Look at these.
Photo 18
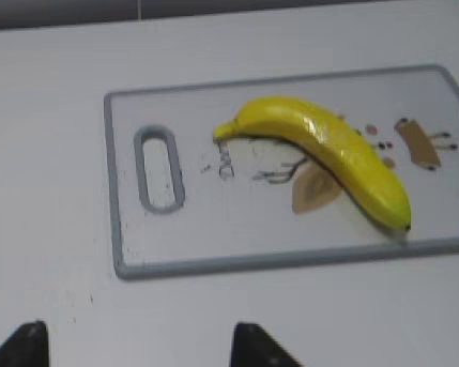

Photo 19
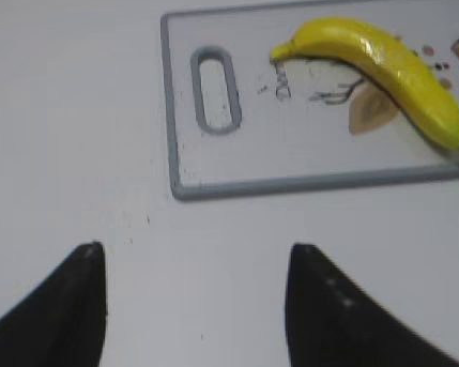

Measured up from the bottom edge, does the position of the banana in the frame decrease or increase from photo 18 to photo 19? increase
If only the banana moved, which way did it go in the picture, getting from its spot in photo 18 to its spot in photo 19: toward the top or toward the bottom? toward the top
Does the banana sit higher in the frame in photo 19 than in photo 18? yes
